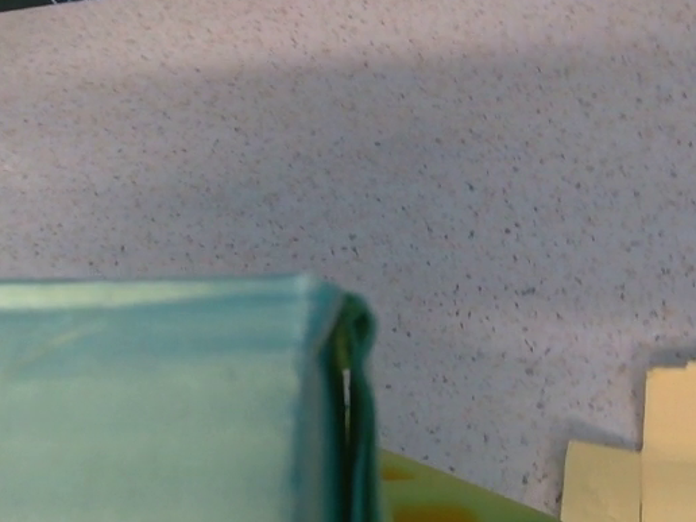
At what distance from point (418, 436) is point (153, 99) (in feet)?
1.111

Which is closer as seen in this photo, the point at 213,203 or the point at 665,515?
the point at 665,515

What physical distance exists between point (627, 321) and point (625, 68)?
0.165 m

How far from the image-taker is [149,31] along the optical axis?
47.0cm

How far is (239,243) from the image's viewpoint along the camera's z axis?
351 millimetres

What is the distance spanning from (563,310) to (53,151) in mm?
411

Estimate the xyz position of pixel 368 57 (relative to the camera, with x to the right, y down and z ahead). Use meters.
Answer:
(0.015, -0.149, 0.390)

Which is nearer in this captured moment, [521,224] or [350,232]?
[521,224]

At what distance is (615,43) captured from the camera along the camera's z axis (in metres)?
0.341

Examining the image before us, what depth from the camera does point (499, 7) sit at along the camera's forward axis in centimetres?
37.8

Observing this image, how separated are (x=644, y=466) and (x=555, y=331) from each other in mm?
73

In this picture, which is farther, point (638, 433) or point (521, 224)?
point (521, 224)

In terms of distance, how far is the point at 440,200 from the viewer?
0.326m

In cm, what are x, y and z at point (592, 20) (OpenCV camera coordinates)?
(16.1, -15.8, 35.3)

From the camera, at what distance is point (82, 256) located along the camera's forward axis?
1.249 feet

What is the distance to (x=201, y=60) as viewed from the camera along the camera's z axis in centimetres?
43.6

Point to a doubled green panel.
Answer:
(103, 433)

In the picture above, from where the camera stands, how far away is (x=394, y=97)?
1.208 feet
